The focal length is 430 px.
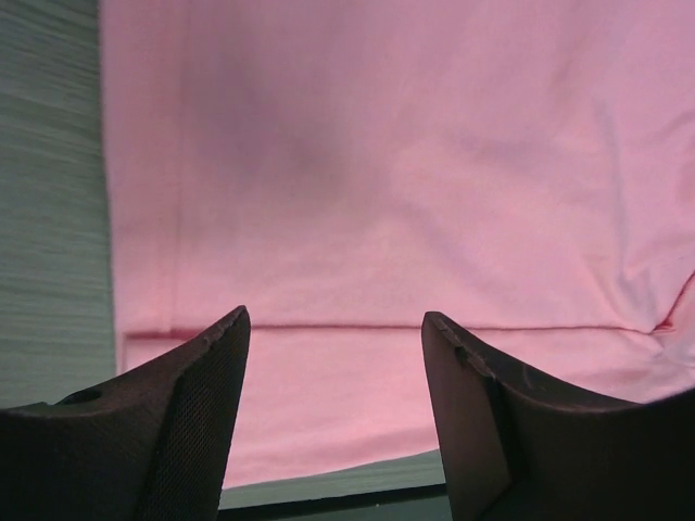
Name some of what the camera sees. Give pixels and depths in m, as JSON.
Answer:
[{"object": "pink cloth", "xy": [380, 195], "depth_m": 0.190}]

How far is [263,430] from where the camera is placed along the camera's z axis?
0.251m

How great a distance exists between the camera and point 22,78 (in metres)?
0.123

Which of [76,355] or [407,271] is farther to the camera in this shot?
[407,271]

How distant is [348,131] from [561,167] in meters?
0.122

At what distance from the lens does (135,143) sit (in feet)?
0.469

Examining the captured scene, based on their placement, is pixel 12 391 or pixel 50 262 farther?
pixel 12 391

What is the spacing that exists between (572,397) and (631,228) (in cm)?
25.0

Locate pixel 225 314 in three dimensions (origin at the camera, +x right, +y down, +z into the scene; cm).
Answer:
(-5.6, 2.3, 19.5)

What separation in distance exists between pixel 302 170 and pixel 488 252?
0.120 metres

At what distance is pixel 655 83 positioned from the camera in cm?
21.1

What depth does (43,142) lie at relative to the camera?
13.3cm

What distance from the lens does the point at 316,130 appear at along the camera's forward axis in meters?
0.163

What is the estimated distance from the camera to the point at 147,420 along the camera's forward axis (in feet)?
0.227

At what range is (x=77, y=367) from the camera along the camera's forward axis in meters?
0.183

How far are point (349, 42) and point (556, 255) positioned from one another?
18.3 centimetres

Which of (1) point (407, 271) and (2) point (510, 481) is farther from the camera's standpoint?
(1) point (407, 271)

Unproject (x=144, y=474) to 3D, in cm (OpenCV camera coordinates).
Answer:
(-3.3, 3.5, 6.9)
